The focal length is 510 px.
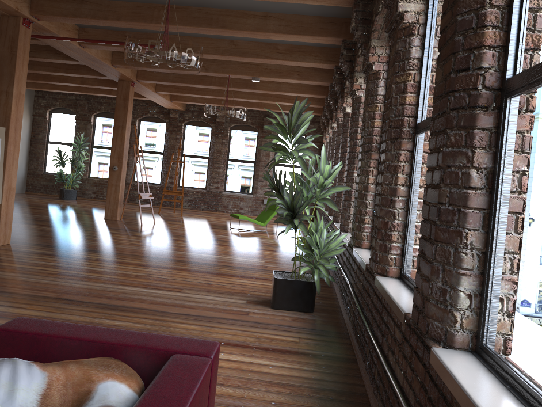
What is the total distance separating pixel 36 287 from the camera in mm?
4920

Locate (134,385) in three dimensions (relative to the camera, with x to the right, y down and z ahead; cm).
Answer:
(-45, 60, 171)

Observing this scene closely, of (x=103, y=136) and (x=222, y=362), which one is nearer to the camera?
(x=222, y=362)

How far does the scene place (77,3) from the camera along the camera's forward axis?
6.58 m

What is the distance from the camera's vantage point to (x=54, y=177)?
637 inches

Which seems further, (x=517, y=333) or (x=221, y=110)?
(x=221, y=110)

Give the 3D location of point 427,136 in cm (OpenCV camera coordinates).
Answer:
(96, -41, 310)

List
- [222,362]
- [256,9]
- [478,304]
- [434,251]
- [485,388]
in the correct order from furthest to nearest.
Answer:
[256,9] → [222,362] → [434,251] → [478,304] → [485,388]

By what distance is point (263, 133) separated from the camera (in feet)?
51.5

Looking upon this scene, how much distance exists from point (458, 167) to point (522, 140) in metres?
0.31

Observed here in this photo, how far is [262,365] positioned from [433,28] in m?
2.52

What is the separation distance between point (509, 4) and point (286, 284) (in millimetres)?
3536

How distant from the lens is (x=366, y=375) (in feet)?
11.4

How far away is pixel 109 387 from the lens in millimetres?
1641

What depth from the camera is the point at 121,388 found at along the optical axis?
5.44ft

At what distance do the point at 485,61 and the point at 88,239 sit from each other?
24.3 feet

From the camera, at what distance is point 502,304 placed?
5.94 feet

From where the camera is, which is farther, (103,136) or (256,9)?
(103,136)

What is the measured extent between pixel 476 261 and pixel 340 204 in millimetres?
5877

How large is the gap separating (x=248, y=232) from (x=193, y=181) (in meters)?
5.10

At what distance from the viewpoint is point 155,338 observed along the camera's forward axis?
6.70ft

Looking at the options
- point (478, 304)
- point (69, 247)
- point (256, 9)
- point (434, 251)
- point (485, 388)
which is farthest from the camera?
point (69, 247)

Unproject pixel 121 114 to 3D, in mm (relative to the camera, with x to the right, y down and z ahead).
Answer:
(-3280, -1958, 11062)
